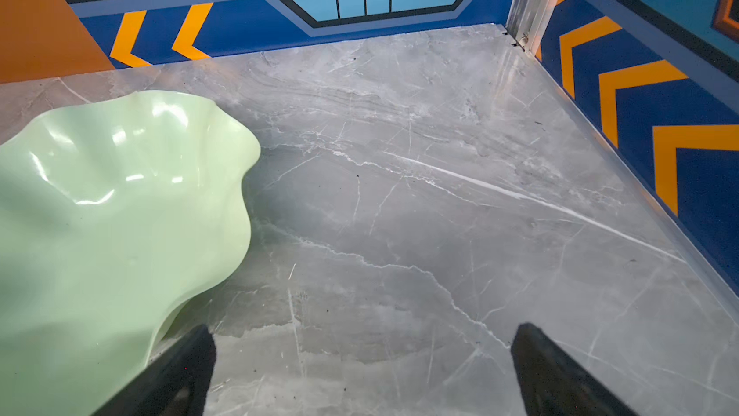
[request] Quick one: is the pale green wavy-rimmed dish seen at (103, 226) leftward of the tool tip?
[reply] yes
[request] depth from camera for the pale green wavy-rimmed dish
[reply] approximately 0.241 metres
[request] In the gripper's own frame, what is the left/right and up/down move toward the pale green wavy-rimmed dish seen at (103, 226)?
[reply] 0.213 metres left / 0.060 metres down
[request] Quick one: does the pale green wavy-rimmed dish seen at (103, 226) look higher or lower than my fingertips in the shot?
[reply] higher
